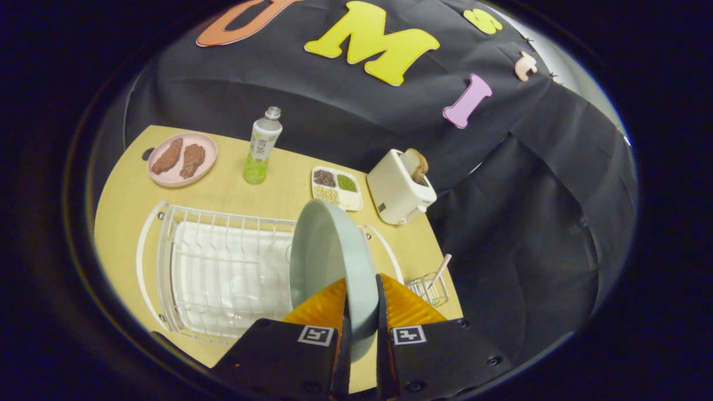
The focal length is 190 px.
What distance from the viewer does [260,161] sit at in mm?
360

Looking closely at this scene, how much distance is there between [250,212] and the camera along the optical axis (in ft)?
1.16

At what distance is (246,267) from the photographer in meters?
0.27

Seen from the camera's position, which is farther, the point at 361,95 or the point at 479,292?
the point at 479,292

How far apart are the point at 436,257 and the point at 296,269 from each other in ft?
1.67

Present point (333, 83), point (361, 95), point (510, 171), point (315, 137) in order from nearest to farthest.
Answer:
point (333, 83) → point (361, 95) → point (315, 137) → point (510, 171)

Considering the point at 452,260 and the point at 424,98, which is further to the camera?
the point at 452,260

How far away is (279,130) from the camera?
1.053ft

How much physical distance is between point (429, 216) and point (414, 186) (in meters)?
0.73

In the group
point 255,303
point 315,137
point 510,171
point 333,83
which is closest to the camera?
point 255,303

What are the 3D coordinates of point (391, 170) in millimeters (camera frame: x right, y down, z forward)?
(104, -103, 536)

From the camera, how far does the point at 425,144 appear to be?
712 millimetres

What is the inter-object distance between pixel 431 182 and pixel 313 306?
3.145 feet

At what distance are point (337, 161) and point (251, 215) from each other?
1.451 ft

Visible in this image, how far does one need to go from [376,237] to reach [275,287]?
0.31 m

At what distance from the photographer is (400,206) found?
0.51 meters

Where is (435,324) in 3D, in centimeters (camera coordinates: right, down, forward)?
(3.6, 6.7, 6.2)

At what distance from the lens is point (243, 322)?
0.19 m

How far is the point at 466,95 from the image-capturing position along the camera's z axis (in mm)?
514

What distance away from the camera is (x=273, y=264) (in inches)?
12.28

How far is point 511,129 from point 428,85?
0.63 metres

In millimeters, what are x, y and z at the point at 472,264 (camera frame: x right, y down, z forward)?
(630, 397, 811)

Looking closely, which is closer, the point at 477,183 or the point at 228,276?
the point at 228,276
